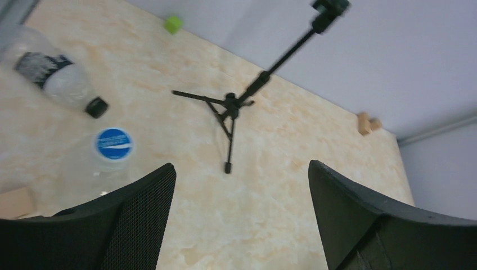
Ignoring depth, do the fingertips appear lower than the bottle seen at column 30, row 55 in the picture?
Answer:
yes
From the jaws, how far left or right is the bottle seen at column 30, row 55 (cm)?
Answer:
left 27.9
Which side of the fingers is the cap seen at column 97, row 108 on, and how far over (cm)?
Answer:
left 21.3
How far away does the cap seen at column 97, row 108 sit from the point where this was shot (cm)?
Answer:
35.2
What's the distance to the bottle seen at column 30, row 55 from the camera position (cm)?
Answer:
31.6
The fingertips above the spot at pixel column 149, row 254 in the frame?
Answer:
yes
